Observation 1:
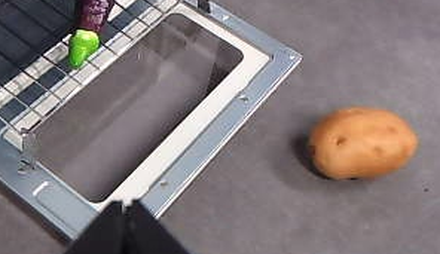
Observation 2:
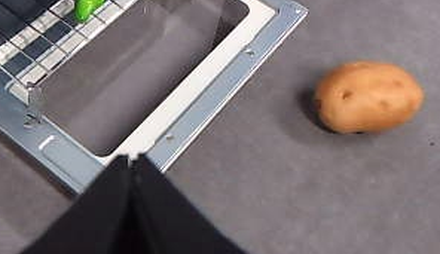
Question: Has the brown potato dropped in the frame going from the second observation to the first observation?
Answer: yes

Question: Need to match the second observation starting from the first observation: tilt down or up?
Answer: down

